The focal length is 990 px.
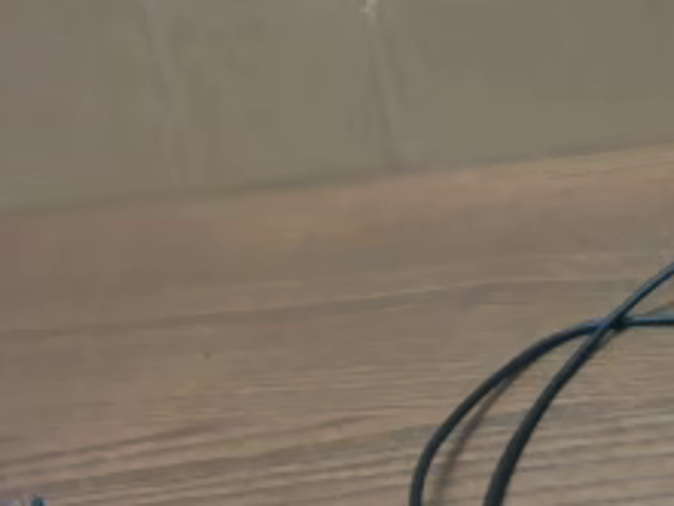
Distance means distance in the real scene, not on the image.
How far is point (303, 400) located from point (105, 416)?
9.6 cm

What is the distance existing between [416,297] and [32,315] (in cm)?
23.0

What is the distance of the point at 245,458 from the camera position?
0.43 metres

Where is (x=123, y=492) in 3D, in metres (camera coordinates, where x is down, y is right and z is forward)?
(0.097, -0.084, 0.436)

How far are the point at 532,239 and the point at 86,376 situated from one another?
0.781 feet

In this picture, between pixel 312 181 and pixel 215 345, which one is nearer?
pixel 215 345

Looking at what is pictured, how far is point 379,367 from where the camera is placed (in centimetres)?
46.7

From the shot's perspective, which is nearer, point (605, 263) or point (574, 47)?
point (605, 263)

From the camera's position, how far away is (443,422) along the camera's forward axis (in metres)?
0.41

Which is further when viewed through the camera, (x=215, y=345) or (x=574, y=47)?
(x=574, y=47)

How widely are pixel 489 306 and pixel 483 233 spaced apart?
77 mm

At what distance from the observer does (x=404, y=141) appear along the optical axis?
65.2 cm

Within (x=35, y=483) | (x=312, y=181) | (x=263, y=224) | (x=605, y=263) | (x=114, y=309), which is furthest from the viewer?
(x=312, y=181)

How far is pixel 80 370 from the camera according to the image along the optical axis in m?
0.53

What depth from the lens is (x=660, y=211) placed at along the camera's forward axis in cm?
52.5

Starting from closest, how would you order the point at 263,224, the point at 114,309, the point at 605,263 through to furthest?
the point at 605,263 < the point at 114,309 < the point at 263,224

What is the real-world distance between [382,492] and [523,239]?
19.9cm

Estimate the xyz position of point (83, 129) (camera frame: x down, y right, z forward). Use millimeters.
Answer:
(-85, -167, 713)

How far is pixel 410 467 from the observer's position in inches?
15.70

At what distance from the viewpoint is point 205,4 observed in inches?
25.43

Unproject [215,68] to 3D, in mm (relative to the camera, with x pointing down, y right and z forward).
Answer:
(-121, -76, 665)

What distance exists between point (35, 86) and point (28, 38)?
0.03m

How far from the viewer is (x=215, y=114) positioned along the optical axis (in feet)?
2.23
